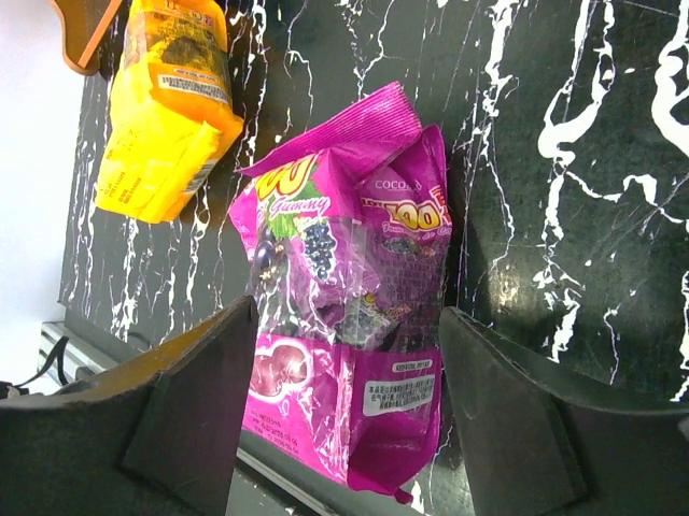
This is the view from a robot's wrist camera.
Input: tool tip to the purple candy bag near column 340, row 219, distance please
Options: 3.9 centimeters | 24.1 centimeters | 7.1 centimeters | 13.1 centimeters
Output: 3.9 centimeters
Input: Does the direction the gripper faces take it within 5 centimeters of the orange-yellow bag near column 176, row 124?
Options: No | Yes
Output: No
Input: Range to the orange-yellow bag near column 176, row 124?
Options: 16.7 centimeters | 28.0 centimeters
Output: 28.0 centimeters
